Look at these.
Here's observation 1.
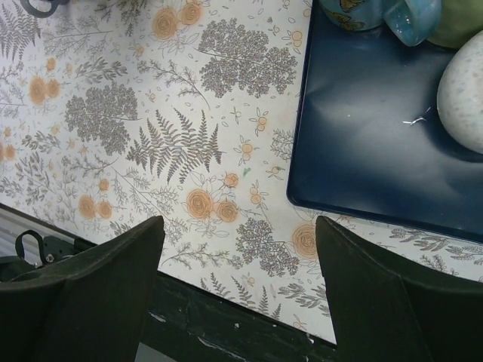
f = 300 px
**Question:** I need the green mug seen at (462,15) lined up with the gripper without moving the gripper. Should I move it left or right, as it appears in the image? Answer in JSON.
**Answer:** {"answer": "left"}

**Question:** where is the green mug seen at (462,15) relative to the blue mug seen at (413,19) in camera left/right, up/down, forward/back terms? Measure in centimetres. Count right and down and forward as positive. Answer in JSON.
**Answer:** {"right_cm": 3.3, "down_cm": -0.2, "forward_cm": -0.1}

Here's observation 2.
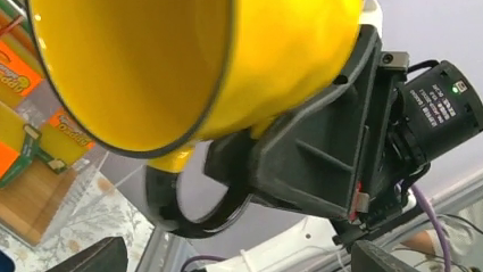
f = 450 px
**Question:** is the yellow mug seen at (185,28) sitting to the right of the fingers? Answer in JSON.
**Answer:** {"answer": false}

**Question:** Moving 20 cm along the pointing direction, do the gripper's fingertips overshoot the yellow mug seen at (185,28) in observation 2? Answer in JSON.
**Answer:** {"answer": true}

